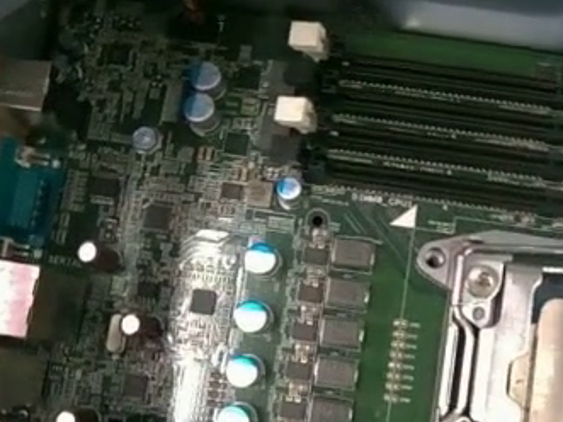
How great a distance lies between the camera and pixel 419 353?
174 mm

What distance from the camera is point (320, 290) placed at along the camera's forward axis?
180 mm

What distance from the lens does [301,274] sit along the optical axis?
0.182 metres

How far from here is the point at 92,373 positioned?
183 millimetres

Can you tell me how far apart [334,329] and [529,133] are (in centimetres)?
7.5

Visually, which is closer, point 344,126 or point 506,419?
point 506,419

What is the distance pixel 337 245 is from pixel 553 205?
60mm

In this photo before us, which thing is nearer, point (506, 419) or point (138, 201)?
point (506, 419)

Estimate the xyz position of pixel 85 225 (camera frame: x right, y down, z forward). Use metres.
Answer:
(-0.053, 0.004, 0.193)

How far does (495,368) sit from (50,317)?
0.111m

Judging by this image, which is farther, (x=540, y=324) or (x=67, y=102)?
(x=67, y=102)

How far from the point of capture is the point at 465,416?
0.165 metres

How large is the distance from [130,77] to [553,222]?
125 mm

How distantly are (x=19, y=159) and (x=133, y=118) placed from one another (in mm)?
32

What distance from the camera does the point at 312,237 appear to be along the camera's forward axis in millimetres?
184

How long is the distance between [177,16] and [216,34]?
0.013m

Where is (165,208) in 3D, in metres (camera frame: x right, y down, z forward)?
(-0.031, 0.000, 0.191)

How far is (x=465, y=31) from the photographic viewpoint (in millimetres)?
193

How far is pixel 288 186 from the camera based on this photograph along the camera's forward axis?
0.180 meters

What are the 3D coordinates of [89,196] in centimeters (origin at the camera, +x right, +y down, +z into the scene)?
(-5.2, -0.3, 19.4)

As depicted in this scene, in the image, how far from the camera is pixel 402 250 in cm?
18.0
